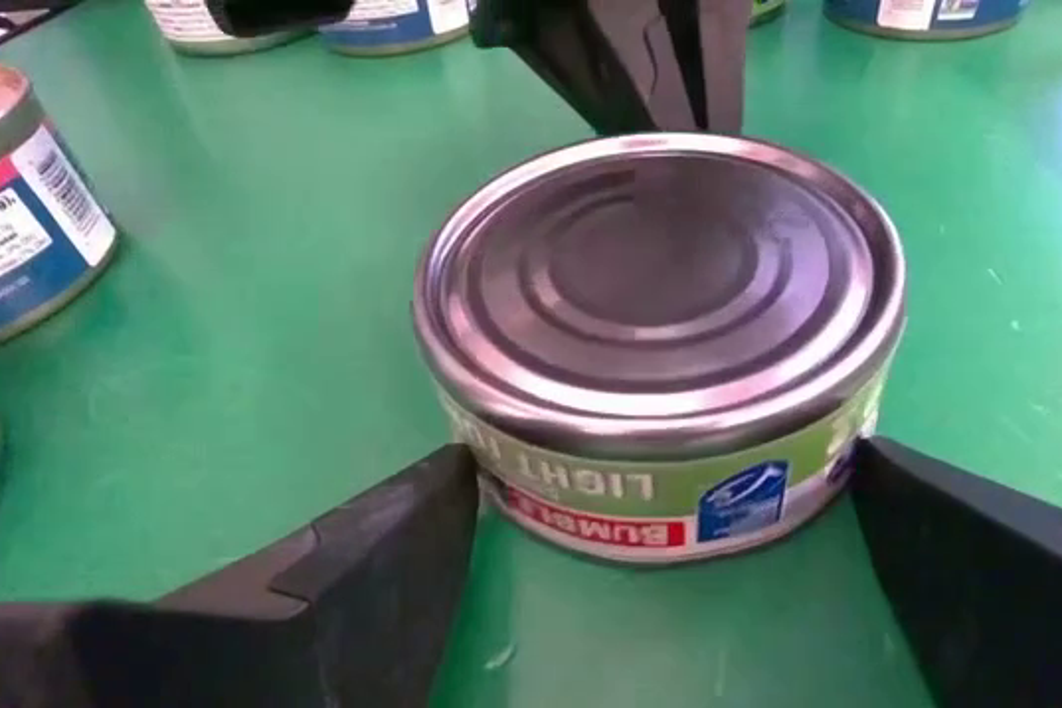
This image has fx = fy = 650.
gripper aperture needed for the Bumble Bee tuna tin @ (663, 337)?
69 mm wide.
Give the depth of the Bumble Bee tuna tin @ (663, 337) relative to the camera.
Maybe 94 mm.
